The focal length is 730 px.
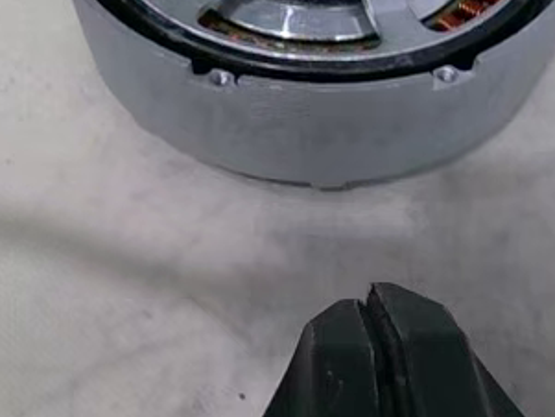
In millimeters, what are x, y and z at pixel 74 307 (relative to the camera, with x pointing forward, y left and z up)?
(133, 37, -18)

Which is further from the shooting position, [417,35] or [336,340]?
[417,35]

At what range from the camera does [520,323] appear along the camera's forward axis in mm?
128

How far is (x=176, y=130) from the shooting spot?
0.459 ft

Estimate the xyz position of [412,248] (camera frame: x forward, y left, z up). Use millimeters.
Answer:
(138, -26, -8)

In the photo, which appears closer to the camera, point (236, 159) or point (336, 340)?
point (336, 340)

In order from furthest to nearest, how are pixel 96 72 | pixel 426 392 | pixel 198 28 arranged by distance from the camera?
pixel 96 72 → pixel 198 28 → pixel 426 392

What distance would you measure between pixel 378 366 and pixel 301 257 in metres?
0.065

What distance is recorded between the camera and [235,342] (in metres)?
0.128

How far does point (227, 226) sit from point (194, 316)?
2.0 centimetres

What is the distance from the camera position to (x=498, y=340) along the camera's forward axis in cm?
12.7

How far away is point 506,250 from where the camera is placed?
137mm

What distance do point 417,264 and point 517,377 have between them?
1.07 inches

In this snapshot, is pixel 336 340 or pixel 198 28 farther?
pixel 198 28

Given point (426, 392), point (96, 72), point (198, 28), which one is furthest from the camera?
point (96, 72)

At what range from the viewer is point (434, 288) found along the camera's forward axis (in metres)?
0.133

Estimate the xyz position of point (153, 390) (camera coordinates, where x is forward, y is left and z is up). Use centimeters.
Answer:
(12.4, 2.1, -3.1)

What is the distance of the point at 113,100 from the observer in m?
0.159

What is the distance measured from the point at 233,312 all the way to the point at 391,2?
6.2 centimetres

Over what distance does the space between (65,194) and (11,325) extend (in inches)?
1.13

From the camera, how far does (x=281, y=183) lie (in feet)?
0.479

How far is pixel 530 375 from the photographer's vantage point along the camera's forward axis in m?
0.122

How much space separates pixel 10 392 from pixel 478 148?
10.1 cm
